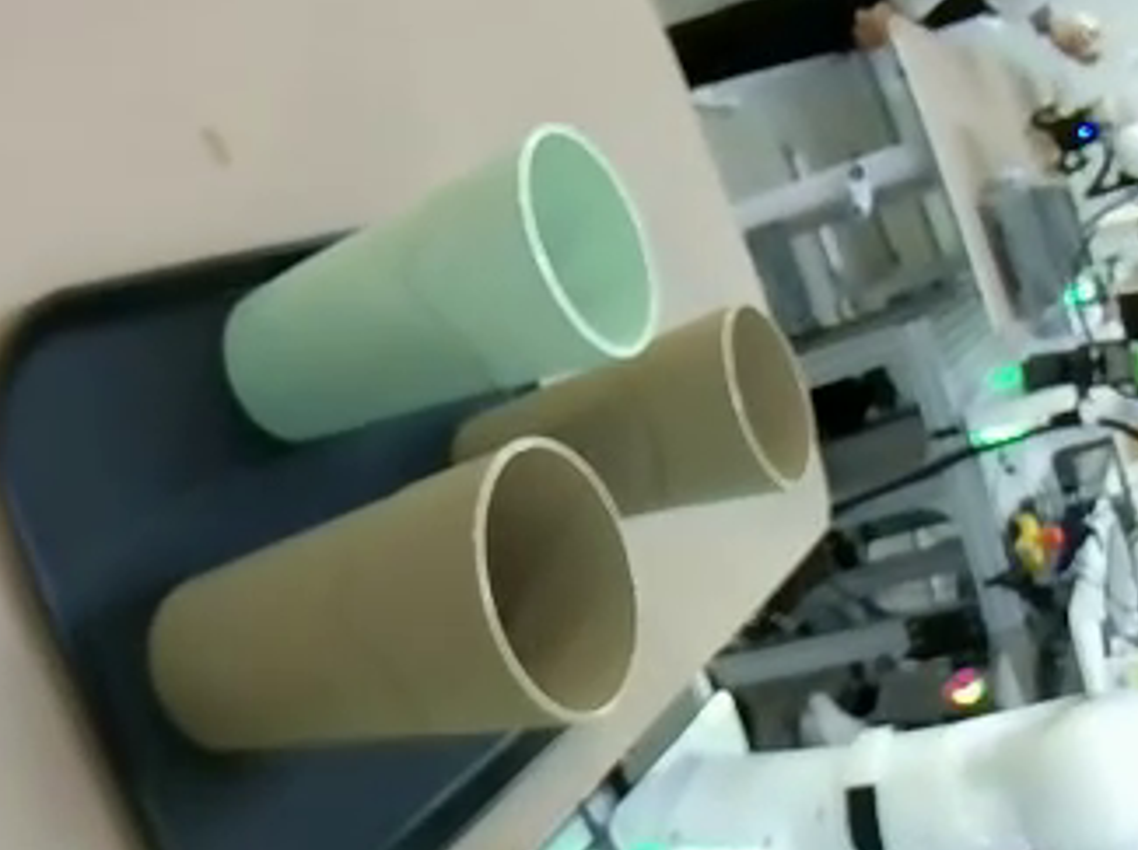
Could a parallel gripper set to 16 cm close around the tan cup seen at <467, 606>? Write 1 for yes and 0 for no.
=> 1
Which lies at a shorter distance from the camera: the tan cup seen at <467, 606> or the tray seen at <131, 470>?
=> The tan cup.
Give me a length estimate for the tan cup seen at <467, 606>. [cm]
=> 16.8 cm.
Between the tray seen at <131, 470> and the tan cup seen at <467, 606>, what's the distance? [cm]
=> 17.2 cm.
